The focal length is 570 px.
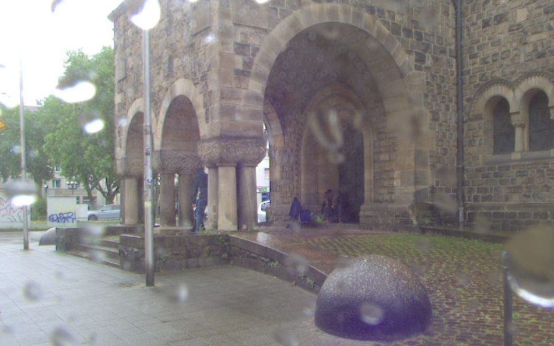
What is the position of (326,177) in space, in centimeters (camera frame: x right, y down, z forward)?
(159, 16, 1837)

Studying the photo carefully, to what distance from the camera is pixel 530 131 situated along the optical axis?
14.0 meters

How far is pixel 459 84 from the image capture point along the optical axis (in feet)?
49.9

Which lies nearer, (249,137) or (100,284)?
(100,284)

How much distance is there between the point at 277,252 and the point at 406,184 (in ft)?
20.2

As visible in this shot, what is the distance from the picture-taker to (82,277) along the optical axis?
1024cm

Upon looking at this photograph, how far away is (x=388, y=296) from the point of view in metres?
5.67

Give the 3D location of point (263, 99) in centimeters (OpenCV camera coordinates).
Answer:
(-27, -147, 1207)

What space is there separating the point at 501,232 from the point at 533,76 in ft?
11.9

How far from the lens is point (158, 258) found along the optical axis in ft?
34.3

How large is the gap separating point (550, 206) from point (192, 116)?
871 centimetres

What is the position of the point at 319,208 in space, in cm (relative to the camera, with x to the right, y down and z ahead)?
(136, 111, 1823)

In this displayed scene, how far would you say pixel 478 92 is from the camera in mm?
14792

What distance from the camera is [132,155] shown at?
16.6 meters

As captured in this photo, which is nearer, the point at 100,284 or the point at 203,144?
the point at 100,284

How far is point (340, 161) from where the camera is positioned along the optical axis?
60.7 feet

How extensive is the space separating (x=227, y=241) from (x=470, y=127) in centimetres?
749

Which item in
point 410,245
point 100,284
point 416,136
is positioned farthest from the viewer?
point 416,136

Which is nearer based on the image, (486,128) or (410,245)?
(410,245)

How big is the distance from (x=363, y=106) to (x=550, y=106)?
16.0 ft

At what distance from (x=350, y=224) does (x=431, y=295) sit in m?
10.0

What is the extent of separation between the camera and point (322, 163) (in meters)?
18.4

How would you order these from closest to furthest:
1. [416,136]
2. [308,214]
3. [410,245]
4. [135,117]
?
[410,245] < [416,136] < [135,117] < [308,214]
